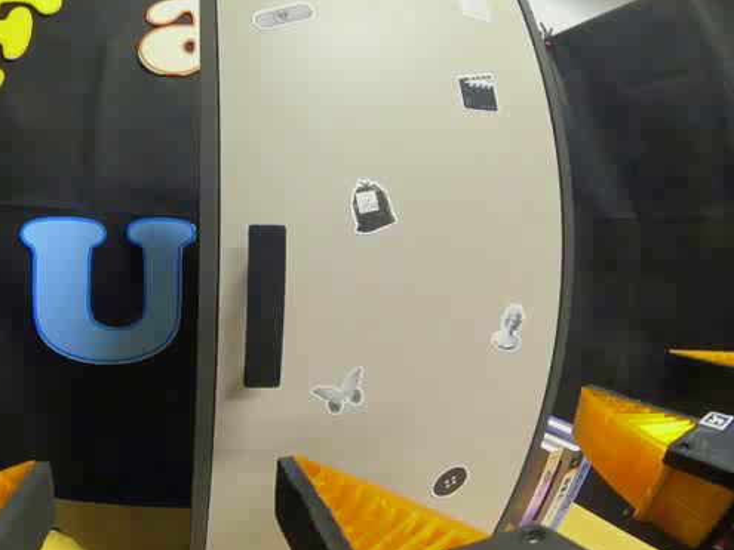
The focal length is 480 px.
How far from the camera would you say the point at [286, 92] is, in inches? 15.7 in
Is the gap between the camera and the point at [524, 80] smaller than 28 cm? no
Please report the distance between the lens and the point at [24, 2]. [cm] 66.1 cm
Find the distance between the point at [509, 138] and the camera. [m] 0.477 m
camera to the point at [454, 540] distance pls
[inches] 4.1 in
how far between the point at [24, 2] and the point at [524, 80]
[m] 0.996 m
